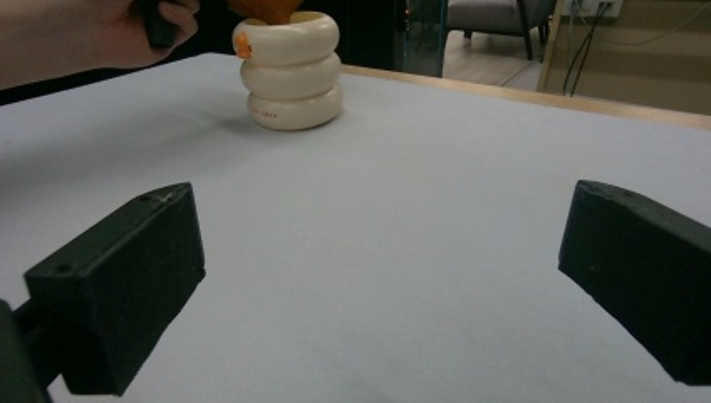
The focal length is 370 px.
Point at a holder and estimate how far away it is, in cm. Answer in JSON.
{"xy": [289, 71], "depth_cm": 33.9}
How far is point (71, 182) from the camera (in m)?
0.32
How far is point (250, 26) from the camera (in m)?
0.33
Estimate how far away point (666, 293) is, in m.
0.07
